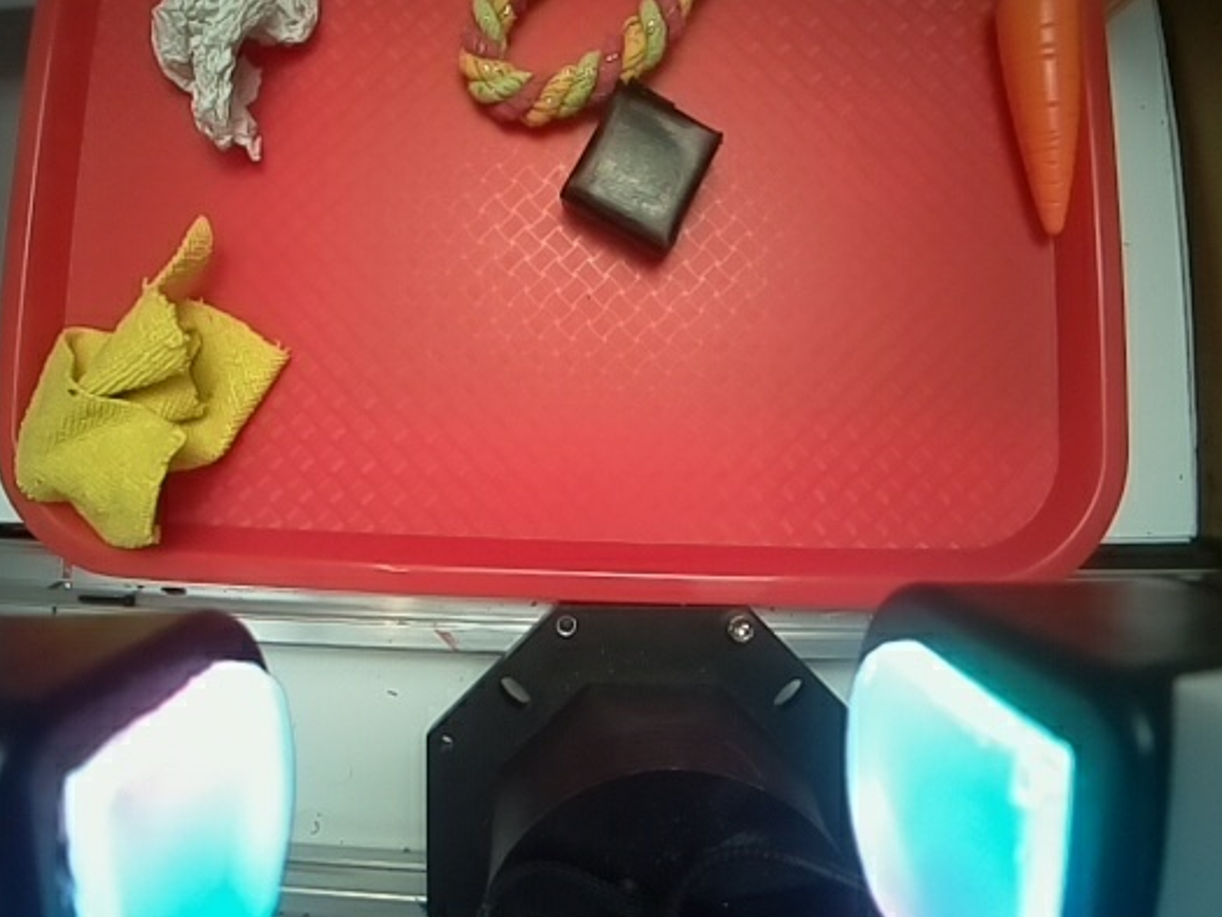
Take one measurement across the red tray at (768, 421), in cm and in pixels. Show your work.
Real size ~ 41.0 cm
Edges: (12, 210), (1118, 210)
Size in the image = 1118 - 12 = 1106 px
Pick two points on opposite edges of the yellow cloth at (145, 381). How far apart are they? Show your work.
Real size ~ 7.2 cm
Edges: (75, 326), (227, 446)
Size in the image = sqrt((227 - 75)**2 + (446 - 326)**2) = 194 px
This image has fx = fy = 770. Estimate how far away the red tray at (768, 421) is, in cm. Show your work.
Depth = focal length * real size / size in the image = 770 * 41.0 / 1106 = 28.5 cm
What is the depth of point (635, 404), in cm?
28.2
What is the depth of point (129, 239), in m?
0.294
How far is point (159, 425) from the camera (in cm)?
25.7
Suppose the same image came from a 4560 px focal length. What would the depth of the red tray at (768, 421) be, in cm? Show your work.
Depth = focal length * real size / size in the image = 4560 * 41.0 / 1106 = 169.0 cm
